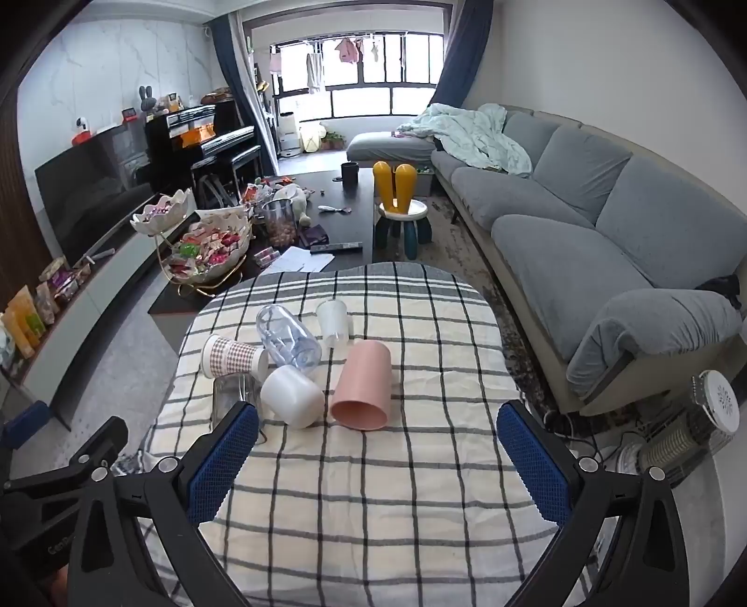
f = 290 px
Would you say the white cup seen at (289, 392) is wider than 13cm? Answer yes or no.
Answer:
No
Give an estimate of the overall length of the pink cup seen at (354, 412). Roughly is fine.
Answer:
Roughly 12cm at its longest.
how far away is the pink cup seen at (354, 412) from the white cup seen at (289, 392)
Roughly is fine.
Answer:
I get 9cm.
Would a ruler show the pink cup seen at (354, 412) as wider than 4cm? Answer yes or no.
Answer:
Yes
I want to know how far the checked cloth seen at (419, 511) is from the paper cup seen at (224, 357). Roughly is fine.
Answer:
Looks like 33cm.
